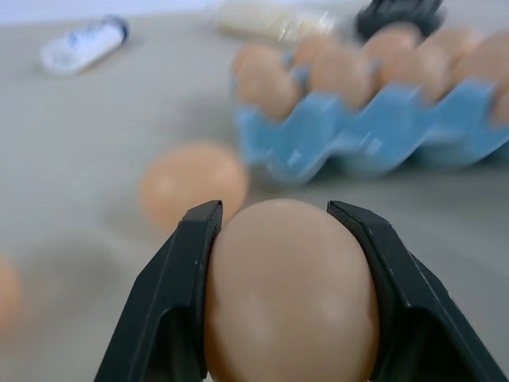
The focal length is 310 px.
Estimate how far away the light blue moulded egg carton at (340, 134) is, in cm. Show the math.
True span ≈ 13.6 cm
Edges: (240, 144), (489, 121)
Apparent span = sqrt((489 - 240)^2 + (144 - 121)^2) = 250 px
Depth = focal length * true span / apparent span = 310 * 13.6 / 250 = 16.9 cm
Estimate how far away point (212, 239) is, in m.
0.080
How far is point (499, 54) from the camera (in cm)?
20.0
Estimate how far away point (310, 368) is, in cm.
5.7
